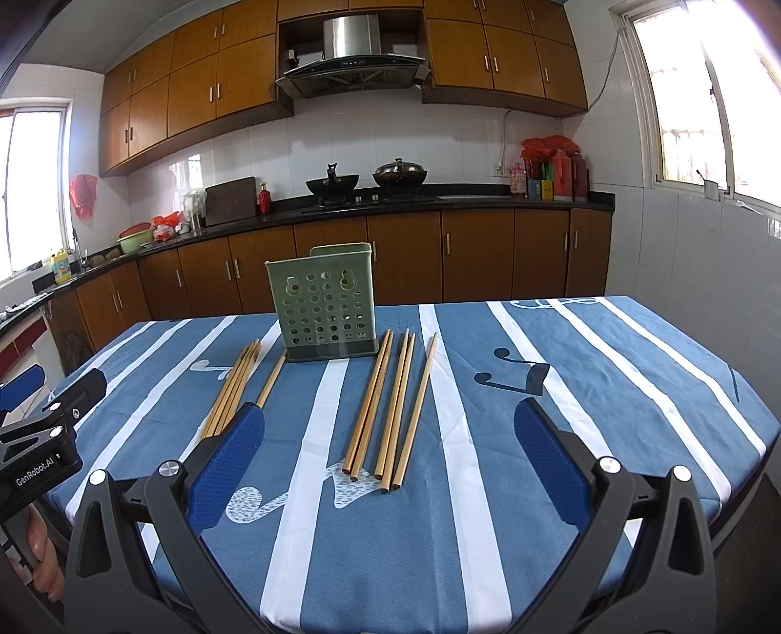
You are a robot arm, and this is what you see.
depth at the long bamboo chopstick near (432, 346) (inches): 16
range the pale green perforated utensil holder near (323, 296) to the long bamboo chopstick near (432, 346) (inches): 6
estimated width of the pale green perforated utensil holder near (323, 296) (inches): 5
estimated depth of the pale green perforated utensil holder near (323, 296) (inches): 14
